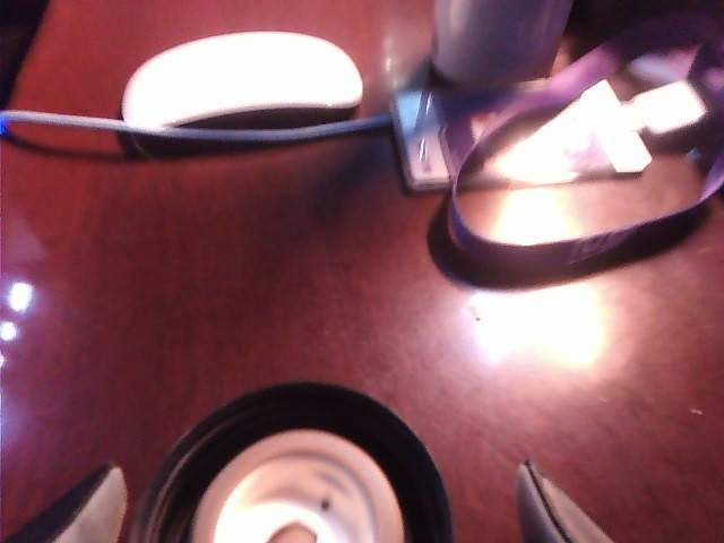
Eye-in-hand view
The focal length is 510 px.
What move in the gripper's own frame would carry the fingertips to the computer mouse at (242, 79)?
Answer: 5.4 cm left, 3.1 cm up and 19.1 cm forward
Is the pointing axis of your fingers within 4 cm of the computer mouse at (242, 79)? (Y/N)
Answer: N
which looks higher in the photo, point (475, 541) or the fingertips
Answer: the fingertips
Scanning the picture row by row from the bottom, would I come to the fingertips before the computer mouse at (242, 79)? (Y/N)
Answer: Y
